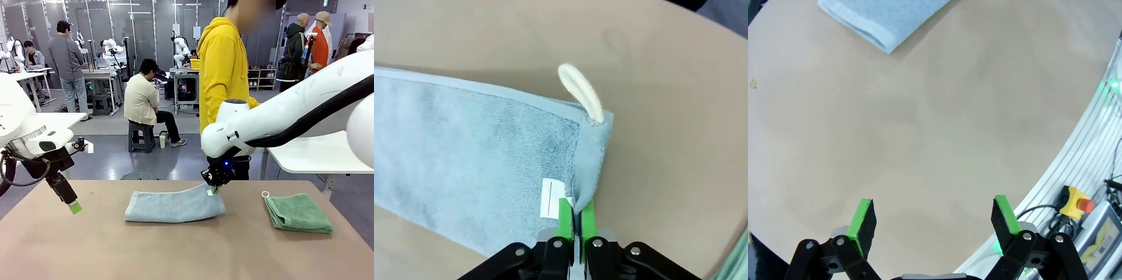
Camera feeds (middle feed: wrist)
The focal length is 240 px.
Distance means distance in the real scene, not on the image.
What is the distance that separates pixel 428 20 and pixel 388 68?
0.233ft

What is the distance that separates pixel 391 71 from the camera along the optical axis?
203mm

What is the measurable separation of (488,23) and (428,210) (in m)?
0.204

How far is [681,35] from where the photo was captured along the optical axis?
165 mm

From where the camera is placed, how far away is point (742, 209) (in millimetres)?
192

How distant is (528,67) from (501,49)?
2.9cm

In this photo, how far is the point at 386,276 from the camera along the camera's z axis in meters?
0.298

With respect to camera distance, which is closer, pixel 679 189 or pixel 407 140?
pixel 679 189

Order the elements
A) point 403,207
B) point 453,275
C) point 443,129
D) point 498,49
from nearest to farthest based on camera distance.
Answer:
point 498,49
point 443,129
point 403,207
point 453,275

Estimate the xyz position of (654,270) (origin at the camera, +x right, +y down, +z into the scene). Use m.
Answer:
(0.036, 0.052, 0.080)

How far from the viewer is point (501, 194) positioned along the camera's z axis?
20.4cm

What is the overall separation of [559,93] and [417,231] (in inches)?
9.53

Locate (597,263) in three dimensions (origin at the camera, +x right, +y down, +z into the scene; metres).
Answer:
(0.014, 0.048, 0.085)

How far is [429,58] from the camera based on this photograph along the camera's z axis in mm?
196

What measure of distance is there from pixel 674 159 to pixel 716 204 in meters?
0.071

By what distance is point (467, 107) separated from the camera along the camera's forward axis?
199mm

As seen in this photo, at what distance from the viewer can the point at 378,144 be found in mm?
225

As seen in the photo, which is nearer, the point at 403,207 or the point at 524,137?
the point at 524,137

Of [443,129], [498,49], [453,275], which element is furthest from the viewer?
[453,275]

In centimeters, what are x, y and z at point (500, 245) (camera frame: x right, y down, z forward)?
(-6.1, 10.3, 21.6)

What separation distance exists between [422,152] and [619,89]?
197 millimetres

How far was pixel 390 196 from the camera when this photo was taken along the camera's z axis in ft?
0.775

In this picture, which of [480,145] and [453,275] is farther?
[453,275]
